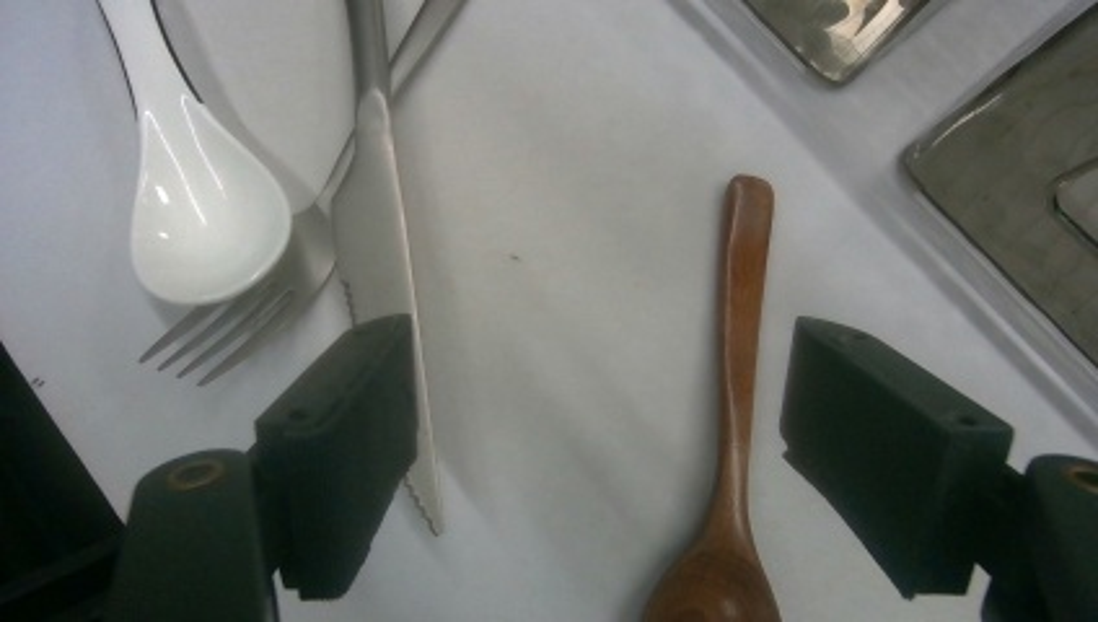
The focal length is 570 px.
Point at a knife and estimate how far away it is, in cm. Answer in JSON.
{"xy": [369, 203], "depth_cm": 16.1}
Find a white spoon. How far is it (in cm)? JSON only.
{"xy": [211, 206], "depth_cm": 15.7}
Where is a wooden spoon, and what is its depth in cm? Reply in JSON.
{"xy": [716, 589], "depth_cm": 14.9}
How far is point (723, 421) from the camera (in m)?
0.167
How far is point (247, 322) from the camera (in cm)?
15.6
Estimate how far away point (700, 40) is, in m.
0.209
